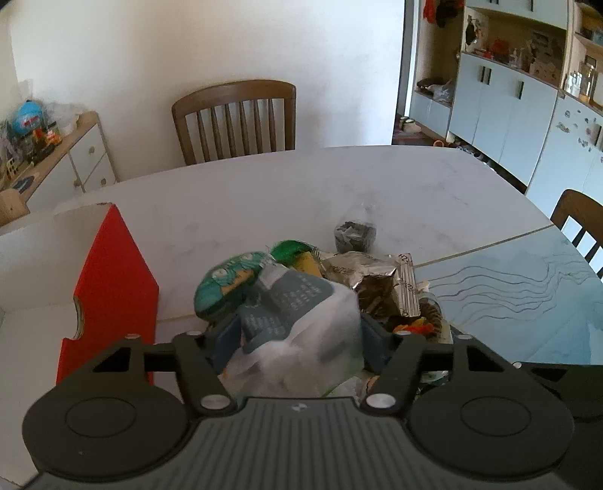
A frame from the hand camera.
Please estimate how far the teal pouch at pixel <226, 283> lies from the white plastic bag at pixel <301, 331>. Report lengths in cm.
10
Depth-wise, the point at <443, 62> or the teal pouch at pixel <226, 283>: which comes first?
teal pouch at pixel <226, 283>
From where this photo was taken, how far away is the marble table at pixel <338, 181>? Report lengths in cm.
39
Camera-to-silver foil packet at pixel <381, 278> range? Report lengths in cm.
21
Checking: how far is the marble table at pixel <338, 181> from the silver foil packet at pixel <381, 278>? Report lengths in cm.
22
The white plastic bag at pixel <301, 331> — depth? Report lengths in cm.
11
